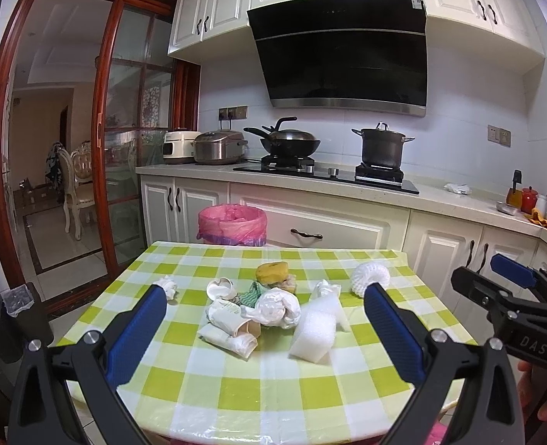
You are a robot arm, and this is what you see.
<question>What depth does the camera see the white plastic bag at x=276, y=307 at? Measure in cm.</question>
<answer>approx. 34.9 cm</answer>
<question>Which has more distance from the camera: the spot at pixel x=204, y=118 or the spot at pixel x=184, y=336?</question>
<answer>the spot at pixel x=204, y=118</answer>
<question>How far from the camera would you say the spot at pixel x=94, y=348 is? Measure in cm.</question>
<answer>approx. 5.9 cm</answer>
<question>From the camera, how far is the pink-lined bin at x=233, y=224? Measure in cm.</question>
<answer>approx. 76.2 cm</answer>
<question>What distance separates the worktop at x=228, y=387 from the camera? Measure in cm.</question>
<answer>approx. 27.7 cm</answer>
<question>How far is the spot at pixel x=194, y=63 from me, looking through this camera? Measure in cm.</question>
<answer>approx. 154.6 cm</answer>
